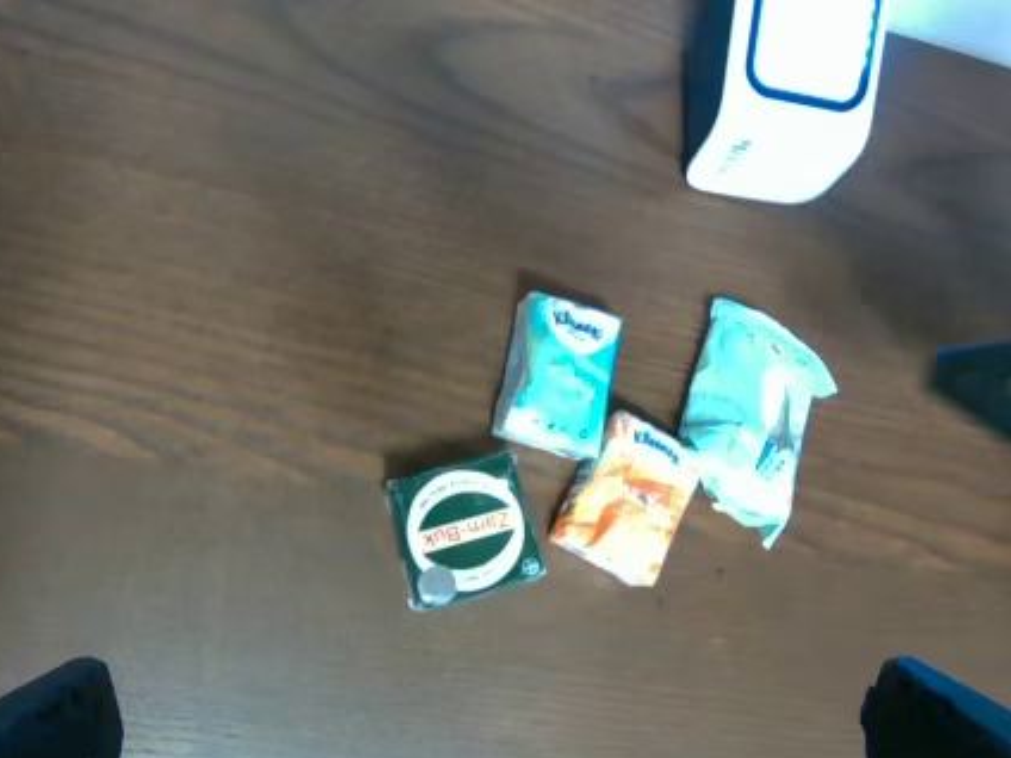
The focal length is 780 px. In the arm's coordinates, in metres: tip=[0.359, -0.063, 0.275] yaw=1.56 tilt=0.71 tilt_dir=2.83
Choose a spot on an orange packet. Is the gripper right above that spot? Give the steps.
Orange packet: at (630, 492)
Spot straight below the gripper: (335, 628)
Offset right in the image ≈ 0.135 m
Offset up in the image ≈ 0.065 m
Image right, in the arm's axes = (cos(yaw), sin(yaw)) = (cos(1.56), sin(1.56)) = (0.011, 1.000)
Image up, in the arm's axes = (-sin(yaw), cos(yaw)) = (-1.000, 0.011)
Move = offset right * image right + offset up * image up = 0.135 * (0.011, 1.000) + 0.065 * (-1.000, 0.011) = (-0.064, 0.136) m
Target = tip + move = (0.359, -0.063) + (-0.064, 0.136) = (0.295, 0.073) m
Distance to move = sqrt((-0.064)^2 + 0.136^2) = 0.150 m
Lined up (within 0.02 m)? 0.150 >= 0.02, so no
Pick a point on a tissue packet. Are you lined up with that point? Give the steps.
Tissue packet: at (761, 377)
Spot straight below the gripper: (335, 628)
Offset right in the image ≈ 0.209 m
Offset up in the image ≈ 0.127 m
Image right, in the arm's axes = (cos(yaw), sin(yaw)) = (cos(1.56), sin(1.56)) = (0.011, 1.000)
Image up, in the arm's axes = (-sin(yaw), cos(yaw)) = (-1.000, 0.011)
Move = offset right * image right + offset up * image up = 0.209 * (0.011, 1.000) + 0.127 * (-1.000, 0.011) = (-0.125, 0.210) m
Target = tip + move = (0.359, -0.063) + (-0.125, 0.210) = (0.234, 0.147) m
Distance to move = sqrt((-0.125)^2 + 0.210^2) = 0.244 m
Lined up (within 0.02 m)? 0.244 >= 0.02, so no
